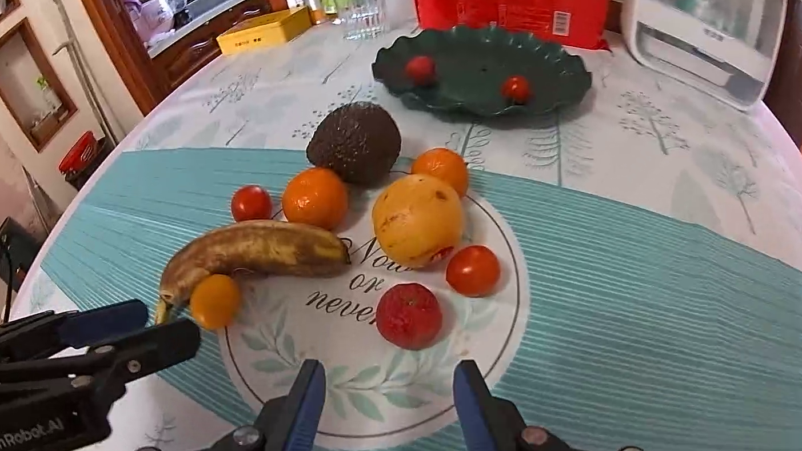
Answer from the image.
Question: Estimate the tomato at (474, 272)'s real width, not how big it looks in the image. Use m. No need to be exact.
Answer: ~0.03 metres.

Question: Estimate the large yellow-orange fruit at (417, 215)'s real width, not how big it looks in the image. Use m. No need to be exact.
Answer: ~0.05 metres.

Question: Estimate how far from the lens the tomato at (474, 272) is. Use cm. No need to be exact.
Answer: ~18 centimetres.

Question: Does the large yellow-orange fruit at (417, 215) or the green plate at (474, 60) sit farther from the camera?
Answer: The green plate.

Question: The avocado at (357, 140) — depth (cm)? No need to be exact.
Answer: ~22 centimetres.

